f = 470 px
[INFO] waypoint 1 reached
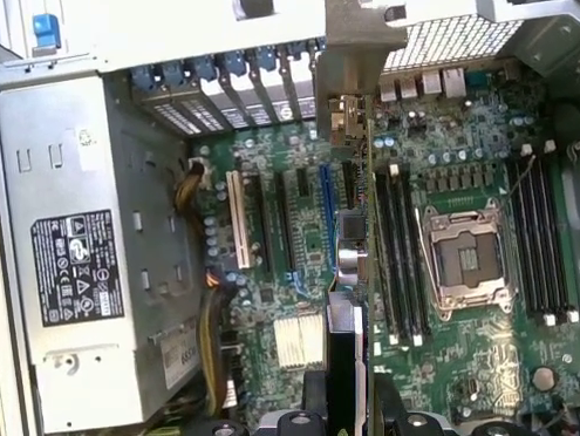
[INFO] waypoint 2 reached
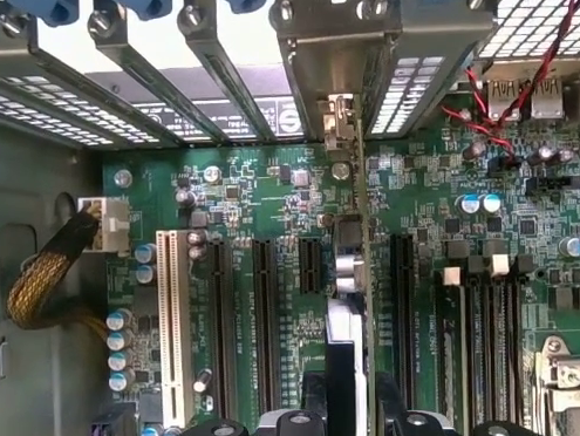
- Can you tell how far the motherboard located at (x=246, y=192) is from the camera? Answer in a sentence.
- Measured from the camera, the motherboard located at (x=246, y=192) is 211 millimetres away.
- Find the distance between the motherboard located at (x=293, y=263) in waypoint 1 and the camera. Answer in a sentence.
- The camera is separated from the motherboard located at (x=293, y=263) in waypoint 1 by 410 millimetres.
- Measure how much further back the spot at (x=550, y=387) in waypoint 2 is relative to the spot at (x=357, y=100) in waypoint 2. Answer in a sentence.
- The depth gap between the spot at (x=357, y=100) in waypoint 2 and the farther spot at (x=550, y=387) in waypoint 2 is 41 millimetres.
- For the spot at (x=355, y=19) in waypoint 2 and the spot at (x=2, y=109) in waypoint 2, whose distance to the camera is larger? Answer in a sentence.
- Ranking the spot at (x=355, y=19) in waypoint 2 and the spot at (x=2, y=109) in waypoint 2 by depth, the farther comes out as the spot at (x=2, y=109) in waypoint 2.
